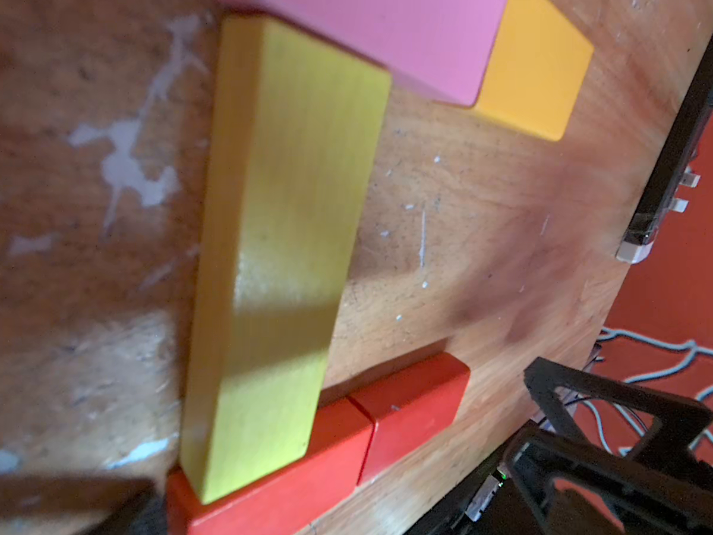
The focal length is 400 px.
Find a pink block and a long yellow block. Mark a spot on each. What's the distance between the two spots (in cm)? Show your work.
Pink block: at (406, 0), depth ~ 6.9 cm
Long yellow block: at (299, 97), depth ~ 6.4 cm
Difference across the image ~ 2.5 cm
Depth difference = 6.9 - 6.4 = 0.5 cm
Distance = sqrt(difference across the image**2 + depth difference**2) = sqrt(2.5**2 + 0.5**2) = 2.5 cm
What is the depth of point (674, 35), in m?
0.23
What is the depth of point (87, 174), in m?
0.06
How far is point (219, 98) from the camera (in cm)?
6.6
